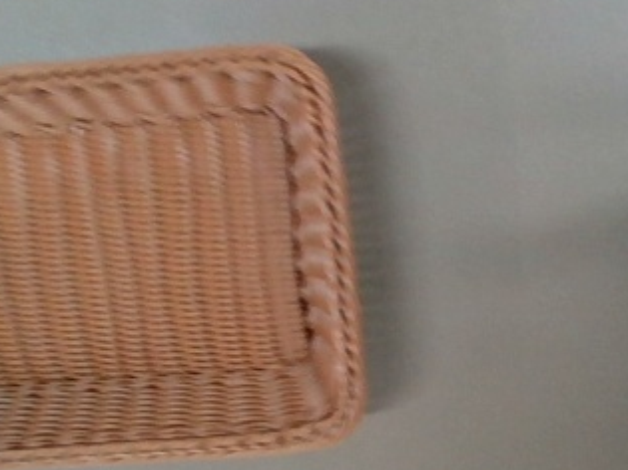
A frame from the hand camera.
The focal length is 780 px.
Report the depth value at the spot at (300, 220). Use mm. Leave out the unit.
511
How far into the scene is the spot at (333, 64), counting from the camera (mm)? Leave out the unit.
499
Kindly provide the distance between the spot at (333, 64) and the spot at (300, 220). Use mm. Leave out the unit.
103
Is distance camera to the spot at (443, 116) smaller than 1000 mm?
yes
How far into the scene is the spot at (373, 6), counting from the camera (mm)? Leave out the unit.
490
